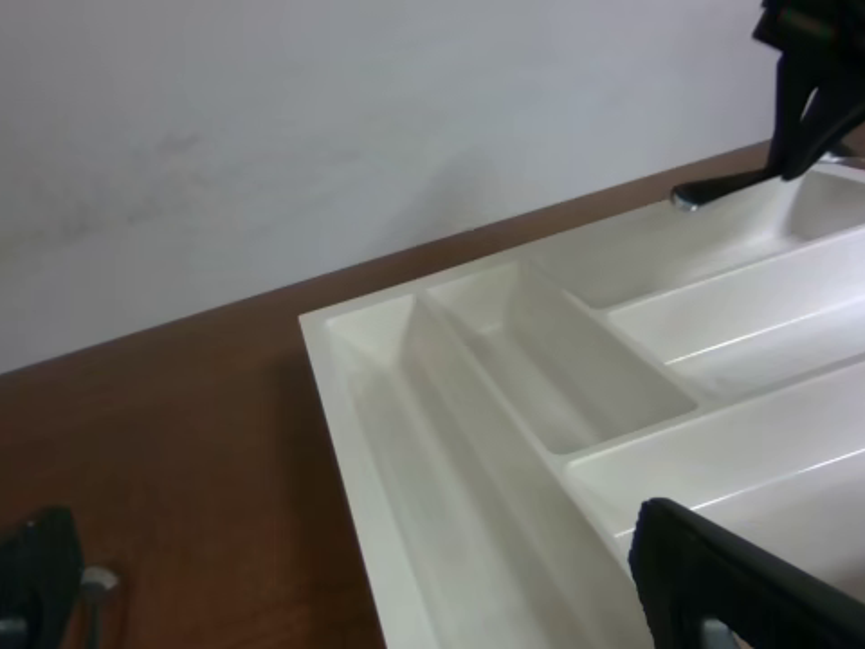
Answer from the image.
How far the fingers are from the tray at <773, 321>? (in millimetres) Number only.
393

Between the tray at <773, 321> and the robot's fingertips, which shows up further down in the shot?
the robot's fingertips

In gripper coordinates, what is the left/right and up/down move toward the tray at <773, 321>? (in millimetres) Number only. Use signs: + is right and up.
(270, -92)

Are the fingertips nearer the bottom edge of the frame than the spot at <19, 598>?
no

